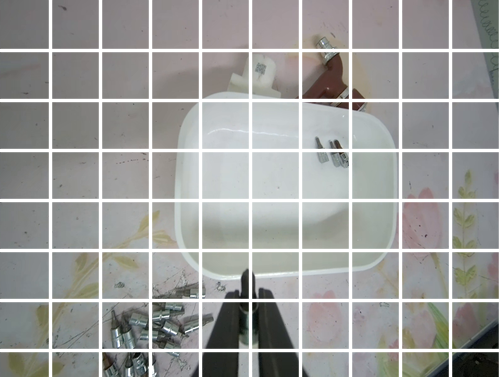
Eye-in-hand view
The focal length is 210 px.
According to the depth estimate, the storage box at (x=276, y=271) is 209 millimetres from the camera.
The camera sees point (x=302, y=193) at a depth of 285 millimetres.
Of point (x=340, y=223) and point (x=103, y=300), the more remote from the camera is point (x=340, y=223).
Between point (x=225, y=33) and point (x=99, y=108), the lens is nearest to point (x=99, y=108).
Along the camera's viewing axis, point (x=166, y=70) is 242 millimetres out.
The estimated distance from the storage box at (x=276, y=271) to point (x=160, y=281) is 133 millimetres.
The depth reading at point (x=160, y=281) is 240 millimetres.
